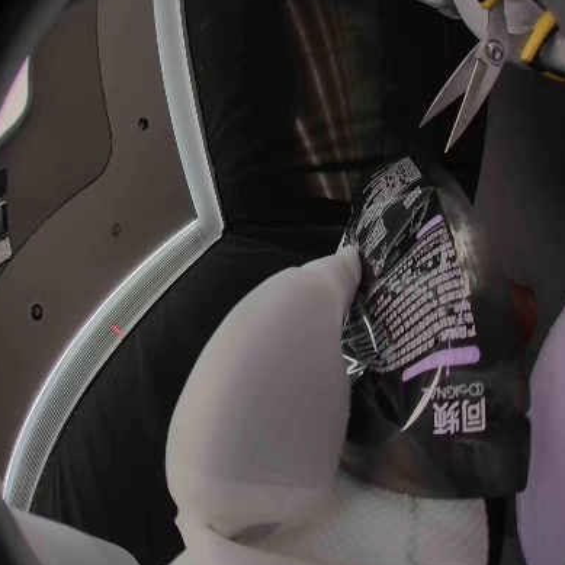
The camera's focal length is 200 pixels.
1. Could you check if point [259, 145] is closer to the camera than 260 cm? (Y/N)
Y
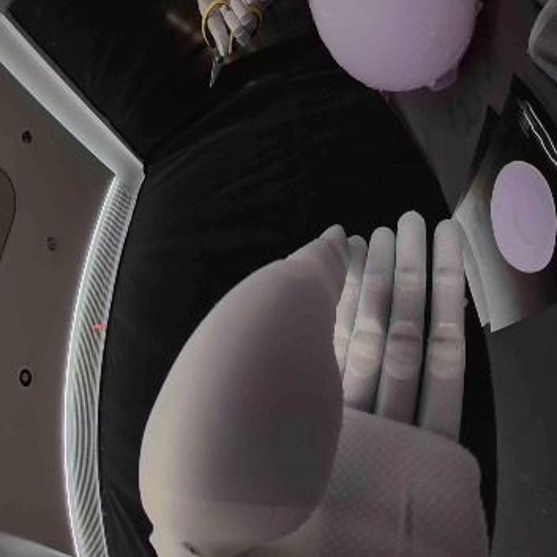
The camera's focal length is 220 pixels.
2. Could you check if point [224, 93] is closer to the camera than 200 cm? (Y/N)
Y
